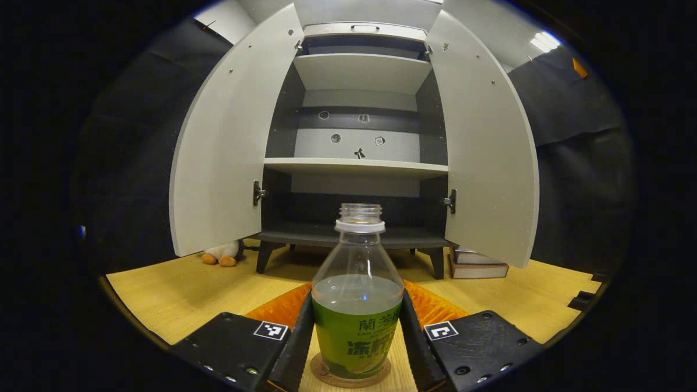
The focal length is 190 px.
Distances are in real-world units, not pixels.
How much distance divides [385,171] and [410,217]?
0.871ft

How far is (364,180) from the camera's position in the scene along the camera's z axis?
645mm

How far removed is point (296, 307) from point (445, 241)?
1.334ft

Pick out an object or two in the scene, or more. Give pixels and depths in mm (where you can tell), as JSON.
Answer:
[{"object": "round cork coaster", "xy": [344, 382]}, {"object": "grey cabinet", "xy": [358, 161], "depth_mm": 409}, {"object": "wooden table", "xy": [177, 292]}]

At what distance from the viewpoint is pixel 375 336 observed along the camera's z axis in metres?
0.087

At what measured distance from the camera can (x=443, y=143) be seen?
1.433 feet

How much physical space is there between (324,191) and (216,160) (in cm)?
43.6

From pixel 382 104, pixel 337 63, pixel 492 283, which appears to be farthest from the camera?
pixel 382 104

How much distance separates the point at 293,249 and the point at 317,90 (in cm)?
73.8

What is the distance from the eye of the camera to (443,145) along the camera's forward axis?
43.6cm

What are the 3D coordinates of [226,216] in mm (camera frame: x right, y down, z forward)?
(-211, 39, 272)

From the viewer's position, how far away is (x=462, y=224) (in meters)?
0.340

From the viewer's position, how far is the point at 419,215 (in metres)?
0.630

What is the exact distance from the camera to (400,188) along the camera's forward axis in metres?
0.646

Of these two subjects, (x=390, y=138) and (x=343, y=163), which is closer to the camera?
(x=343, y=163)

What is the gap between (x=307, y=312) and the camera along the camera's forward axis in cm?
9.4

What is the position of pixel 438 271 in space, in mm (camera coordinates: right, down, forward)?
(249, 240, 437)
